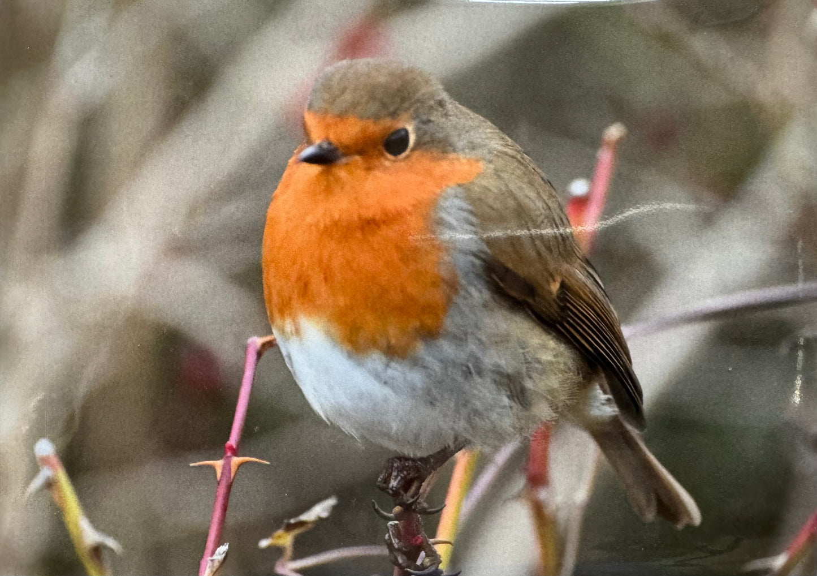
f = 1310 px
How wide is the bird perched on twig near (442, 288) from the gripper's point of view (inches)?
about 2.8 inches
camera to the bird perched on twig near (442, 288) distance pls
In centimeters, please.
about 28.3 centimeters
